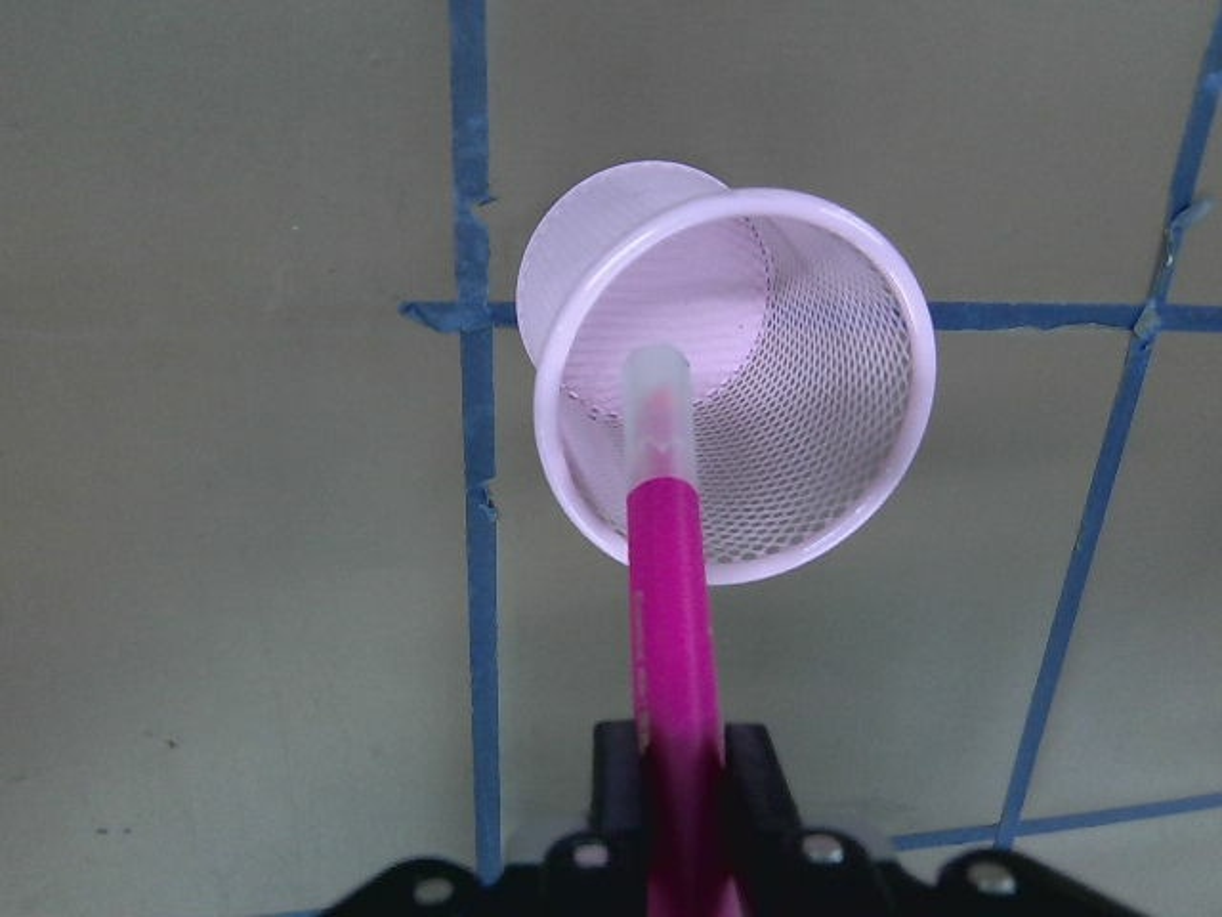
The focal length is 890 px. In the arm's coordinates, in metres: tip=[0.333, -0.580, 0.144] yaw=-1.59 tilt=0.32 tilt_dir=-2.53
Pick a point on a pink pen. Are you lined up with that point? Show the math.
Pink pen: pixel (673, 625)
Spot straight below the gripper: (680, 778)
Offset right in the picture ≈ 0.003 m
Offset up in the picture ≈ 0.023 m
Picture right, in the arm's axes = (cos(yaw), sin(yaw)) = (cos(-1.59), sin(-1.59)) = (-0.019, -1.000)
Picture up, in the arm's axes = (-sin(yaw), cos(yaw)) = (1.000, -0.019)
Move = offset right · picture right + offset up · picture up = 0.003 · (-0.019, -1.000) + 0.023 · (1.000, -0.019) = (0.023, -0.003) m
New position = tip + move = (0.333, -0.580) + (0.023, -0.003) = (0.356, -0.583) m
Distance to move = √(0.023² + (-0.003)²) = 0.023 m
Lined up (within 0.02 m)? 0.023 ≥ 0.02, so no
